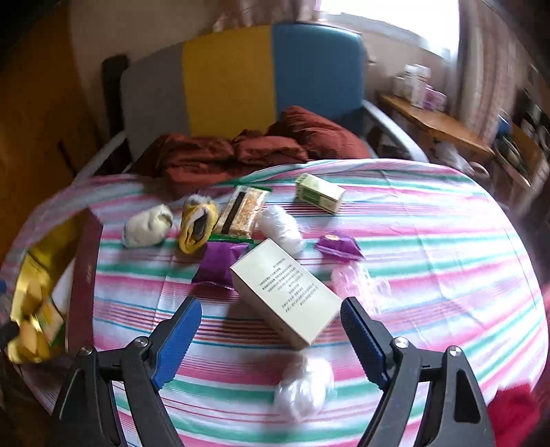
Can you see whether the white box or the striped tablecloth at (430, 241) is farther from the camera?

striped tablecloth

Please tell me the depth of the cracker pack as seen from the camera. I need it in centimetres. Just the number.

28.5

Estimate how far from the lens the purple pouch is. I need it in centimetres. Just the number.

22.9

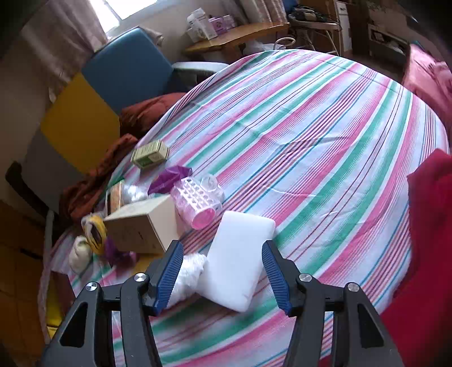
Can you see whether the green carton or the pink perforated cup is farther from the camera?

green carton

Please tell me the depth of the cardboard box as seen from the camera. I need it in centimetres. Just the number.

17.0

Estimate how far from the lens the white foam block is. I need it in centimetres. Just the number.

15.8

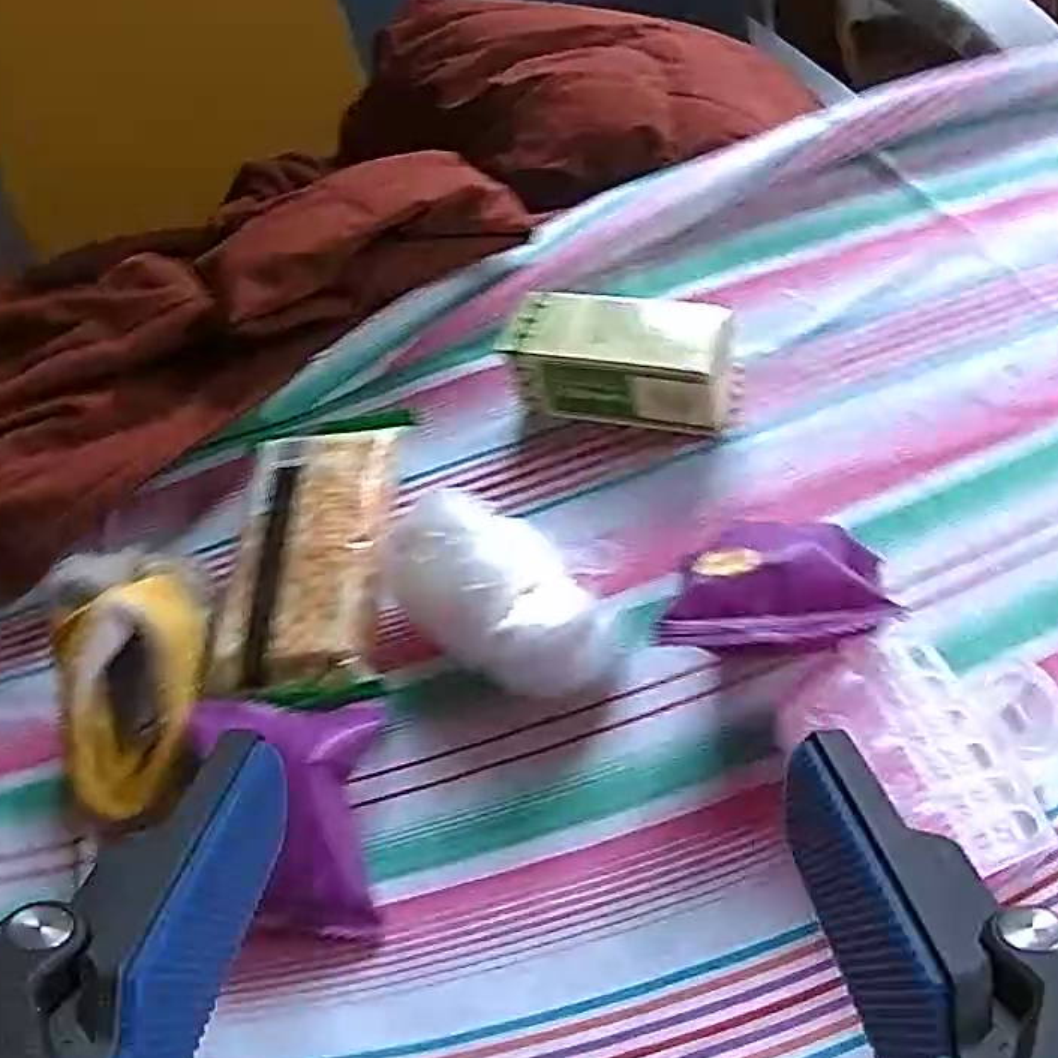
Can you see whether the green box or the dark red cloth is farther from the camera?

dark red cloth

Please tell me the depth of the snack bar as seen from the camera. I need it in centimetres. Just the number.

27.1

Estimate how far from the lens the yellow pouch is. I need it in centimetres. Just the number.

23.0

